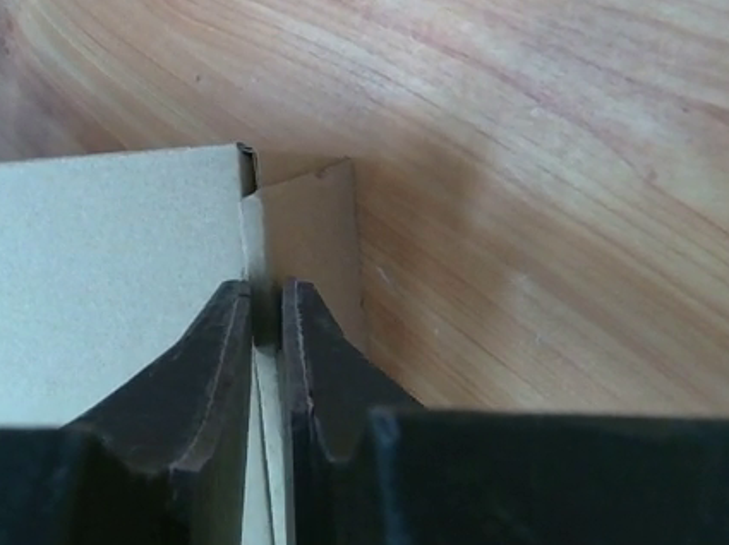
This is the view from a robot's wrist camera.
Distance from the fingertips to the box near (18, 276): 7 cm.
